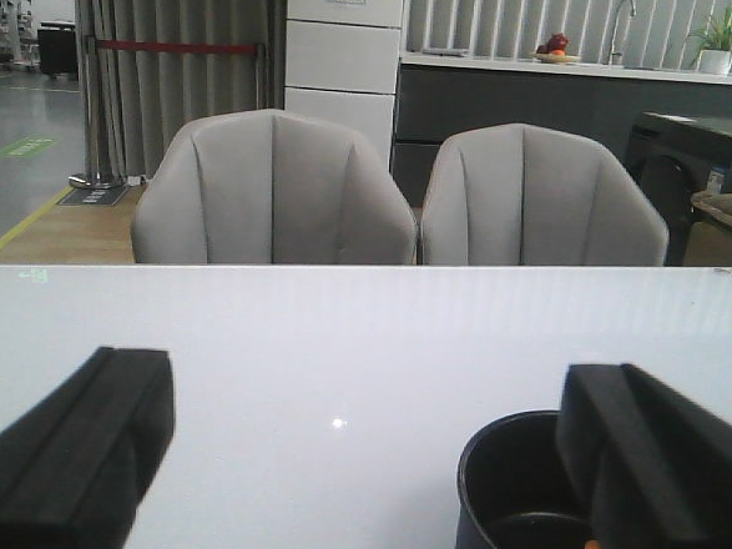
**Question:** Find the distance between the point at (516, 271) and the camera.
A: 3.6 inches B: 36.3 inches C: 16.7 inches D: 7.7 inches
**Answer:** B

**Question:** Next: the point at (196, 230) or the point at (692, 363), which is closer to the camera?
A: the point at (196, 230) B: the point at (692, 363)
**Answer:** B

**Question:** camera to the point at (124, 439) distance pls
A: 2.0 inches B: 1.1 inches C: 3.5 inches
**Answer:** C

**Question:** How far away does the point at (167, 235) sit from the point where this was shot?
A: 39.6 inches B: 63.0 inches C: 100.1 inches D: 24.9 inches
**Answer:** A

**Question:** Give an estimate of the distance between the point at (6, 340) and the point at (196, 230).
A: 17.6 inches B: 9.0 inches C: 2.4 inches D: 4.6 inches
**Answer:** A

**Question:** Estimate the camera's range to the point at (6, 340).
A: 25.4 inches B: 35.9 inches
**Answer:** A

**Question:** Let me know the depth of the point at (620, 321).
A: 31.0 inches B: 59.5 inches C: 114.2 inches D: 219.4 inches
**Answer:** A

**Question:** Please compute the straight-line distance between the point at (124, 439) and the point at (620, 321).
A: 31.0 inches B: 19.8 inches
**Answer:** A

